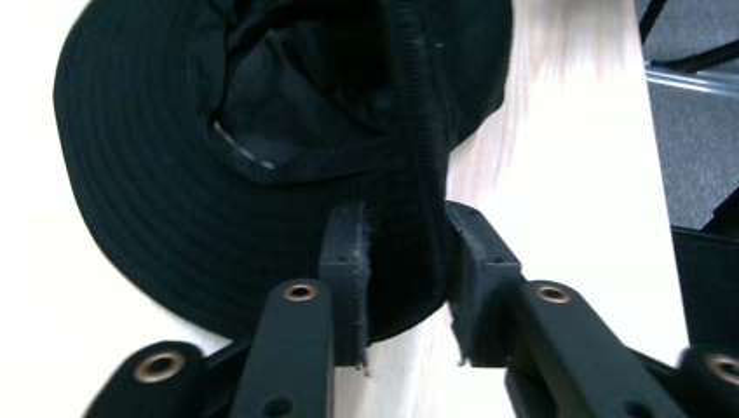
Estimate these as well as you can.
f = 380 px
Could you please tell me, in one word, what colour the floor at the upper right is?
Grey
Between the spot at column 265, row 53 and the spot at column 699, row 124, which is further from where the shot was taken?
Looking at the spot at column 699, row 124 and the spot at column 265, row 53, the one further back is the spot at column 699, row 124.
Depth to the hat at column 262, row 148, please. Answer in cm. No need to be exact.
Seen from the camera, the hat at column 262, row 148 lies at a depth of 20 cm.
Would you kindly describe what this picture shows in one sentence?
A black fabric hat with a stitched brim lies on a pale wooden surface, with the two dark jaws of a gripper at its brim.
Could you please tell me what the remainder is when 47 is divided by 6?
The remainder is 5, because 6 times 7 is 42 and 47 minus 42 is 5.
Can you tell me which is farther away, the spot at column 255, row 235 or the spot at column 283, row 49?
Of the two, the spot at column 255, row 235 and the spot at column 283, row 49, the farther is the spot at column 283, row 49.
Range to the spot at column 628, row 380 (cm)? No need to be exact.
Judging by eye, the spot at column 628, row 380 is 5 cm from the camera.
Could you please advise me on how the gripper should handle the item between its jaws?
Please grip it gently by the edge of the brim and lift it slowly so the fabric isn't pulled out of shape.
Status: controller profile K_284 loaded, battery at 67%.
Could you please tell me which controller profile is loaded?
Profile K_284.
